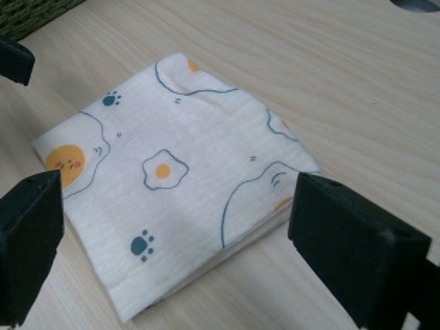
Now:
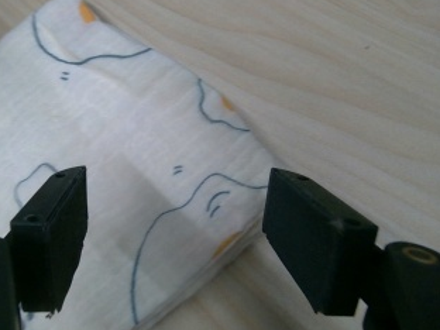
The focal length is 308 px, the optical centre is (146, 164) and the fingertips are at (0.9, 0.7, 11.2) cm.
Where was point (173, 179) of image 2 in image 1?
[250, 164]
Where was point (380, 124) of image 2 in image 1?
[383, 149]
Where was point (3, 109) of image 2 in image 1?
[132, 117]
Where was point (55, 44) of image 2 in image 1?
[171, 82]
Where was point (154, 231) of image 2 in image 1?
[237, 192]
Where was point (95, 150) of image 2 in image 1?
[198, 144]
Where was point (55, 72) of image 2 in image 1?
[171, 98]
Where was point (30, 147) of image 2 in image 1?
[153, 140]
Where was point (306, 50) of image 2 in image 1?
[334, 101]
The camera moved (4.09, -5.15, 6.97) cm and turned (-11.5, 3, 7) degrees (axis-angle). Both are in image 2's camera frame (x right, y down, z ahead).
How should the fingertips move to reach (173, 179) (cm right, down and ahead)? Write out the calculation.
Same point in image 1: (250, 164)
Lens distortion: small
Corrected for the turn = (250, 164) rotated by (11.5, -3, -7) degrees = (230, 90)
Disparity in y = 90 - 179 = -89 px
Pixels from centre = 90 - 164 = -74 px
Depth = (focal length × move down - pixels from centre × move ahead) / disparity = (308 × (-5.15) - (-74) × 6.97) / (-89) = (-1586.2 - (-515.78)) / (-89) = -1070.42 / (-89) = 12.0 cm
Right of the camera = (x - centre x) × depth / focal length = (173 - 146) × 12.0 / 308 = 1.1 cm
Down from the camera = (y - centre y) × depth / focal length = (179 - 164) × 12.0 / 308 = 0.6 cm
Offset = (right, down, depth) - fingertips = (1.1, 0.6, 12.0) - (0.9, 0.7, 11.2) = (0.2, -0.1, 0.8) cm
Would closing now pinch that exact spot? maybe
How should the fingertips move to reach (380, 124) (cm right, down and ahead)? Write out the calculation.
Same point in image 1: (383, 149)
Lens distortion: small
Corrected for the turn = (383, 149) rotated by (11.5, -3, -7) degrees = (360, 59)
Disparity in y = 59 - 124 = -65 px
Pixels from centre = 59 - 164 = -105 px
Depth = (focal length × move down - pixels from centre × move ahead) / disparity = (308 × (-5.15) - (-105) × 6.97) / (-65) = (-1586.2 - (-731.85)) / (-65) = -854.35 / (-65) = 13.1 cm
Right of the camera ≈ 10.1 cm
Down from the camera ≈ -1.7 cm
Offset = (right, down, depth) - fingertips = (10.1, -1.7, 13.1) - (0.9, 0.7, 11.2) = (9.2, -2.4, 1.9) cm
Would closing now pinch that exact spot? no
